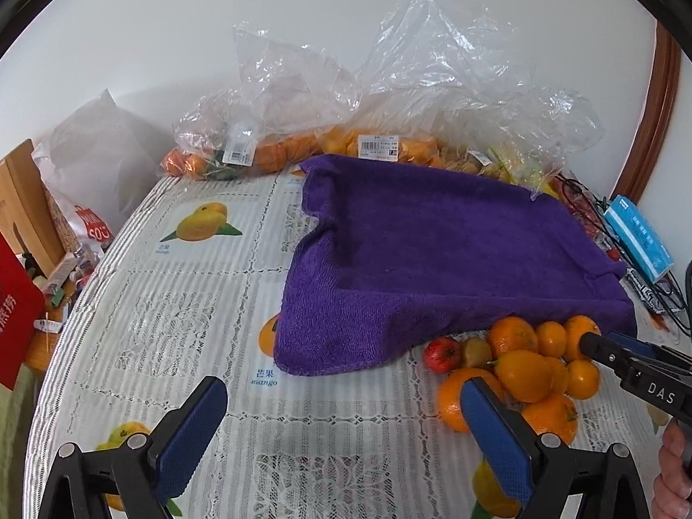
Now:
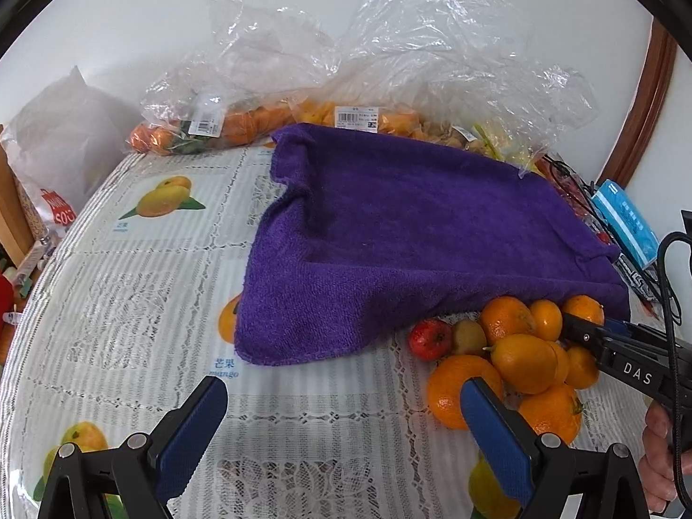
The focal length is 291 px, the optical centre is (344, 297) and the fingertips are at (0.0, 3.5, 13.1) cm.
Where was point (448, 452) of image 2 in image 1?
[455, 452]
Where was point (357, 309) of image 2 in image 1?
[380, 329]
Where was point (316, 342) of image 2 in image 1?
[344, 356]
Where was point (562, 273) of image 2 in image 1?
[568, 292]
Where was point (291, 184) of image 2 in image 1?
[321, 218]
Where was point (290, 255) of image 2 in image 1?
[323, 282]
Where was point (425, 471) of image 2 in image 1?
[435, 468]
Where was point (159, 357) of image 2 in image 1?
[205, 367]
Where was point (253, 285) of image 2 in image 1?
[290, 307]
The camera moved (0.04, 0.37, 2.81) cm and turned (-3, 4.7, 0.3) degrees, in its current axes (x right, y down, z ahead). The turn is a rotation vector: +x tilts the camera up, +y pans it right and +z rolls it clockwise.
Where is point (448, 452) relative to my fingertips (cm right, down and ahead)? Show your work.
Same point in image 1: (455, 452)
Lens distortion: too large to triangulate
Depth by eye ~ 13.2 cm
Right of the camera ~ 5.6 cm
Down from the camera ~ 8.3 cm
From the fingertips = (right, down, depth) - fingertips = (5.6, 8.3, 13.2) - (0.0, 3.5, 13.1) = (5.6, 4.8, 0.1) cm
Between the fingers? no
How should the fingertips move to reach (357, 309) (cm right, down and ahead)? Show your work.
Same point in image 1: (380, 329)
Lens distortion: small
Without the rotation = (380, 329) rotated by (3, -4.7, -0.3) degrees = (356, 313)
Parallax in y = 313 - 309 = 4 px, too small to triangulate
Depth by eye ~ 14.2 cm
Right of the camera = (x - centre x) * depth / focal length = (357 - 344) * 14.2 / 291 = 0.6 cm
Down from the camera = (y - centre y) * depth / focal length = (309 - 297) * 14.2 / 291 = 0.6 cm
From the fingertips = (right, down, depth) - fingertips = (0.6, 0.6, 14.2) - (0.0, 3.5, 13.1) = (0.6, -2.9, 1.1) cm
Between the fingers? no
